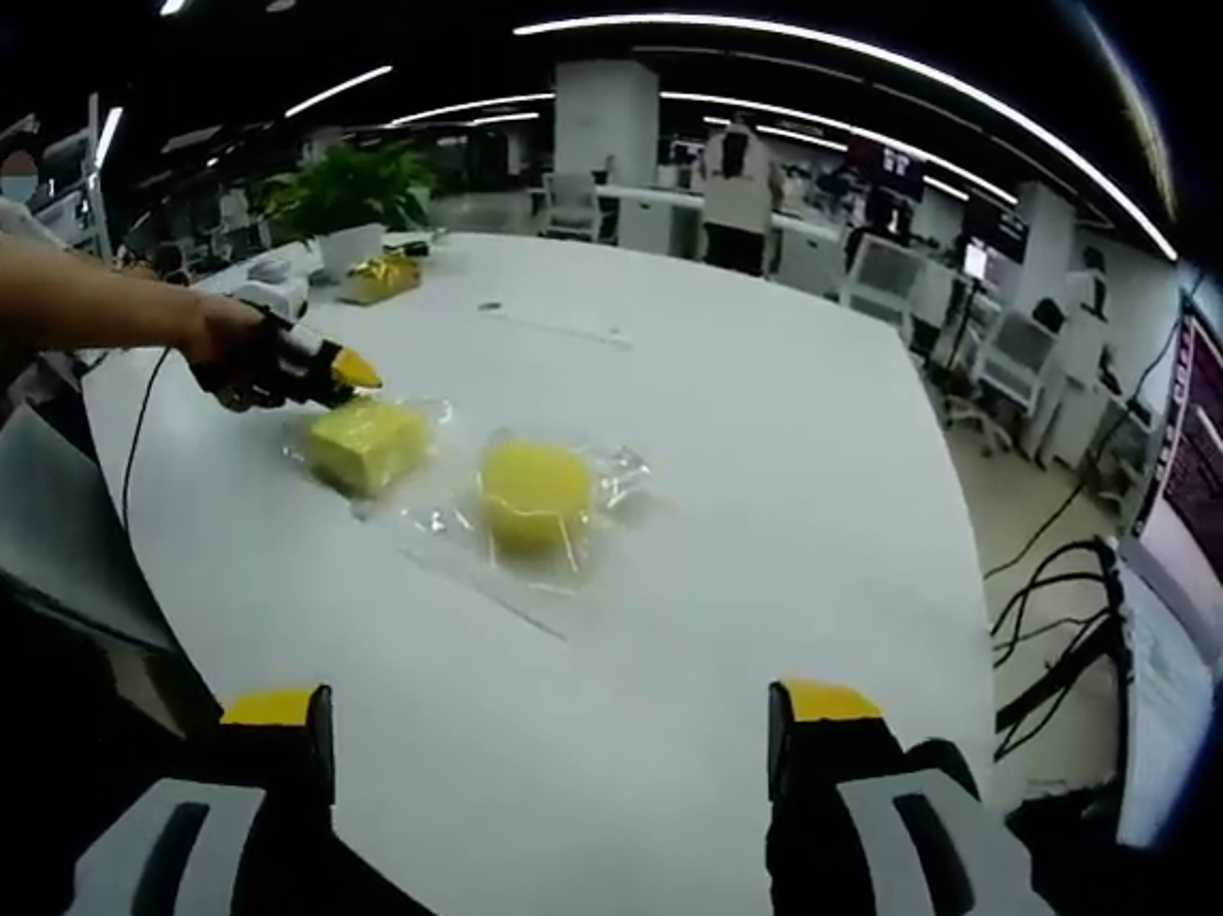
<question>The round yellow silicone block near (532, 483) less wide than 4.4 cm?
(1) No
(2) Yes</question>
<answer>1</answer>
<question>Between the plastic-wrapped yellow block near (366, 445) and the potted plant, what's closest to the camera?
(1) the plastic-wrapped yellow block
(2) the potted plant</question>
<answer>1</answer>
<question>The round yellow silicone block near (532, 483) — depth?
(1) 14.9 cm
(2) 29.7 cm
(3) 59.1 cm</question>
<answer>2</answer>
